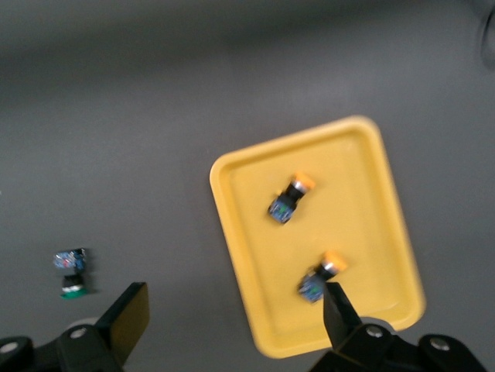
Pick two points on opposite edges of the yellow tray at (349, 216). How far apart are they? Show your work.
Physical size ≈ 27.1 cm
Edges: (233, 262), (401, 216)
Size in the image = √((401 - 233)² + (262 - 216)²) = 174 px
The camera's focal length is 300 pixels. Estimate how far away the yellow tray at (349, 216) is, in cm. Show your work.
Distance from the camera = focal length × physical size / size in the image = 300 × 27.1 / 174 = 46.7 cm
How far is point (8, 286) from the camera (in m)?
0.530
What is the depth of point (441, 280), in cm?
48.0
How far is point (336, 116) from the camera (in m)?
0.476
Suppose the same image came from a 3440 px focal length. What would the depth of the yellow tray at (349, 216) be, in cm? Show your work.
Distance from the camera = focal length × physical size / size in the image = 3440 × 27.1 / 174 = 535.8 cm
